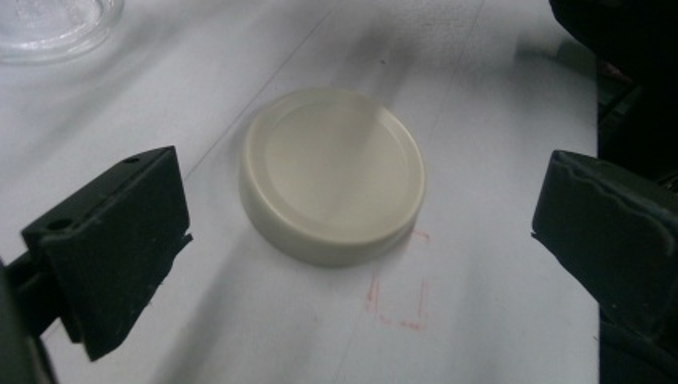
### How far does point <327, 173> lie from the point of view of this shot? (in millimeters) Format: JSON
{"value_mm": 147}

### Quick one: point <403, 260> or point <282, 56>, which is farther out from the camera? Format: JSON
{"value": "point <282, 56>"}

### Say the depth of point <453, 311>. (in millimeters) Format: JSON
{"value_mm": 153}

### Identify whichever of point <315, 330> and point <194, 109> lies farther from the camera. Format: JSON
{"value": "point <194, 109>"}

